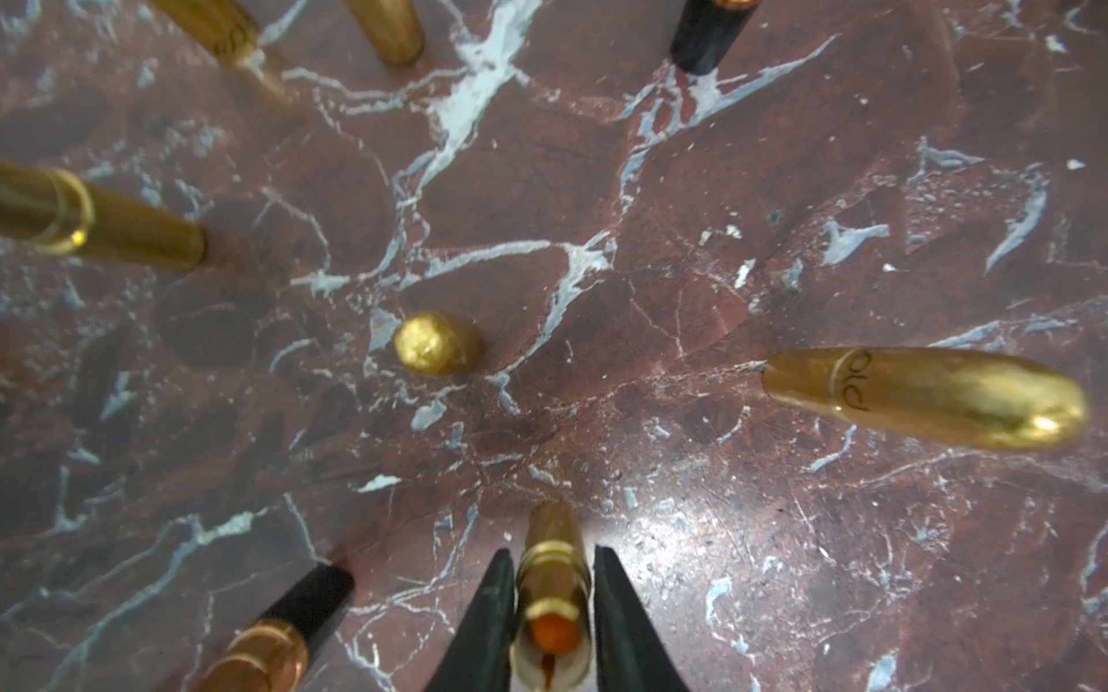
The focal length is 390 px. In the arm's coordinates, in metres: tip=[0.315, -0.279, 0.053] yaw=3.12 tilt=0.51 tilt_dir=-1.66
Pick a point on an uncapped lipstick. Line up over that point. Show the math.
Uncapped lipstick: pixel (551, 599)
Spot straight below the gripper: (553, 563)
Error right in the picture ≈ -0.001 m
Error up in the picture ≈ 0.000 m
Picture right, in the arm's axes = (cos(yaw), sin(yaw)) = (cos(3.12), sin(3.12)) = (-1.000, 0.022)
Picture up, in the arm's axes = (-sin(yaw), cos(yaw)) = (-0.022, -1.000)
Move = error right * picture right + error up * picture up = -0.001 * (-1.000, 0.022) + 0.000 * (-0.022, -1.000) = (0.001, 0.000) m
Goal = tip + move = (0.315, -0.279) + (0.001, 0.000) = (0.316, -0.279) m
Distance to move = sqrt(0.001^2 + 0.000^2) = 0.001 m
Lined up before moving (within 0.02 m)? 0.001 < 0.02, so yes
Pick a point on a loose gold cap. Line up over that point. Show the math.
Loose gold cap: pixel (435, 352)
Spot straight below the gripper: (553, 563)
Error right in the picture ≈ -0.030 m
Error up in the picture ≈ 0.048 m
Picture right, in the arm's axes = (cos(yaw), sin(yaw)) = (cos(3.12), sin(3.12)) = (-1.000, 0.022)
Picture up, in the arm's axes = (-sin(yaw), cos(yaw)) = (-0.022, -1.000)
Move = error right * picture right + error up * picture up = -0.030 * (-1.000, 0.022) + 0.048 * (-0.022, -1.000) = (0.029, -0.049) m
Goal = tip + move = (0.315, -0.279) + (0.029, -0.049) = (0.344, -0.328) m
Distance to move = sqrt(0.029^2 + (-0.049)^2) = 0.057 m
Lined up before moving (within 0.02 m)? 0.057 >= 0.02, so no
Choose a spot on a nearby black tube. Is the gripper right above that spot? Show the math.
Nearby black tube: pixel (312, 599)
Spot straight below the gripper: (553, 563)
Error right in the picture ≈ -0.072 m
Error up in the picture ≈ -0.021 m
Picture right, in the arm's axes = (cos(yaw), sin(yaw)) = (cos(3.12), sin(3.12)) = (-1.000, 0.022)
Picture up, in the arm's axes = (-sin(yaw), cos(yaw)) = (-0.022, -1.000)
Move = error right * picture right + error up * picture up = -0.072 * (-1.000, 0.022) + (-0.021) * (-0.022, -1.000) = (0.072, 0.019) m
Goal = tip + move = (0.315, -0.279) + (0.072, 0.019) = (0.387, -0.260) m
Distance to move = sqrt(0.072^2 + 0.019^2) = 0.074 m
Lined up (within 0.02 m)? 0.074 >= 0.02, so no
